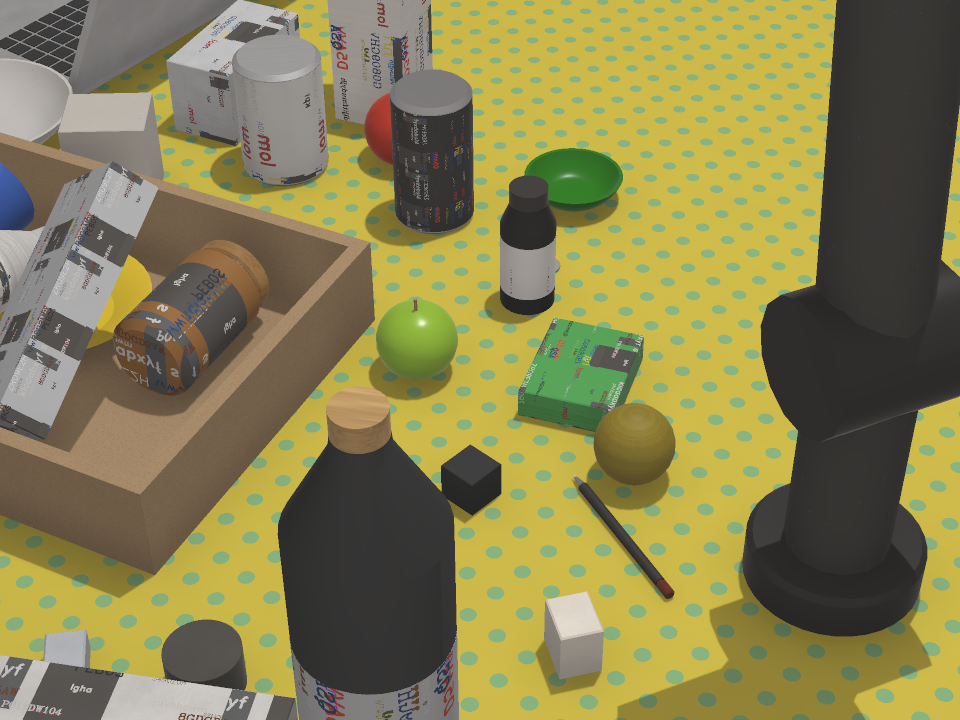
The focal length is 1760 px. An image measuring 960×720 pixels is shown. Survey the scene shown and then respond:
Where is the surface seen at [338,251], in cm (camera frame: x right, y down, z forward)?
(-10.7, -8.2, 132.9)

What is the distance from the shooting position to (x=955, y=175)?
151.9 cm

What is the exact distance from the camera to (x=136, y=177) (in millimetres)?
1239

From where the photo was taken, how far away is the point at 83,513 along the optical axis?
1.16 meters

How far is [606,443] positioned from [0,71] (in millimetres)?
740

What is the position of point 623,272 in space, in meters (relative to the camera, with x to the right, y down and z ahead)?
(0.115, -0.070, 1.418)

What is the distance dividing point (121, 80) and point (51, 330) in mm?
517

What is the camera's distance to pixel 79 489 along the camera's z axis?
3.769 feet

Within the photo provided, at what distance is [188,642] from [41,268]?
31.7 centimetres

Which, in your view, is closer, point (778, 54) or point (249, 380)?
point (249, 380)

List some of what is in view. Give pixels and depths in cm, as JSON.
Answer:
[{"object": "can", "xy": [281, 109], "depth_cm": 146.0}, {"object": "ball", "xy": [634, 444], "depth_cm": 119.3}]

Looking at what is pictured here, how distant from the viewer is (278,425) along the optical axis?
1.27m

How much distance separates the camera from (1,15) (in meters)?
1.72

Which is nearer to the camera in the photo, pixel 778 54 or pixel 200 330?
pixel 200 330

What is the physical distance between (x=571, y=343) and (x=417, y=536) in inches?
18.97

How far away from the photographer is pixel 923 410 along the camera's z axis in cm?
128.8

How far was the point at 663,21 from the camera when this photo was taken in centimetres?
172.6

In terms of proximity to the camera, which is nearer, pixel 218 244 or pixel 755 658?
pixel 755 658
